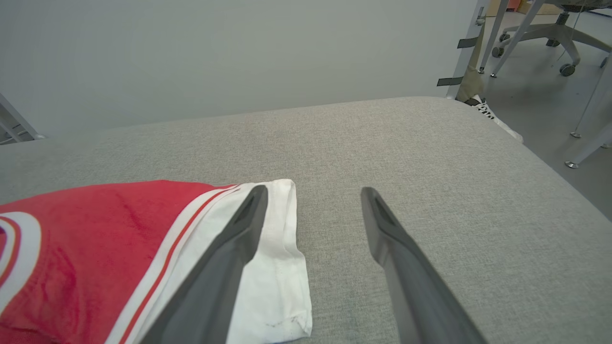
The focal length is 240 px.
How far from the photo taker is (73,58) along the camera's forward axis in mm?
512

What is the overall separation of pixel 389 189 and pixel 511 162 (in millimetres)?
166

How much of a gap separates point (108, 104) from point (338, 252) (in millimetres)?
714

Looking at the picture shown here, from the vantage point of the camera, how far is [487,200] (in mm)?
226

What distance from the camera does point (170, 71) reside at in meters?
0.55

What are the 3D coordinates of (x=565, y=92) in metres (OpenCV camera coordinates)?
(1.344, -0.405, 1.132)

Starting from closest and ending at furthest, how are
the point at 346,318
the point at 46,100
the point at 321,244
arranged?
1. the point at 346,318
2. the point at 321,244
3. the point at 46,100

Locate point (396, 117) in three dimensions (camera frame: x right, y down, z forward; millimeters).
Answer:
(137, -80, 347)

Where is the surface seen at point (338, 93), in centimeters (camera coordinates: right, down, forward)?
(8.9, -20.2, 60.8)

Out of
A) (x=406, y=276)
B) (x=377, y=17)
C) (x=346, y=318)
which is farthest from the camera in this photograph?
(x=377, y=17)

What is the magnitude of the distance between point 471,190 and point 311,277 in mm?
184

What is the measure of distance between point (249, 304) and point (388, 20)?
57.9 centimetres

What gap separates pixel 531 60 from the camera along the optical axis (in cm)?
144.9

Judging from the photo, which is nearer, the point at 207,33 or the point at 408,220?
the point at 408,220

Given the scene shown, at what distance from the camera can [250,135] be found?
328 mm

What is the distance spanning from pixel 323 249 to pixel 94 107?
2.417 ft

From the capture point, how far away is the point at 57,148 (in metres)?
0.34

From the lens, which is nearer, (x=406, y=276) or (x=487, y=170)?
(x=406, y=276)

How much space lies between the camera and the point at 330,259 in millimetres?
188

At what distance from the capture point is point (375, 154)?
28.1cm

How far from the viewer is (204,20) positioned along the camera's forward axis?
48.0 cm

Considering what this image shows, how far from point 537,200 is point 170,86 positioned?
0.70 m

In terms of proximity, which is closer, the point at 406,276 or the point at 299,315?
the point at 406,276
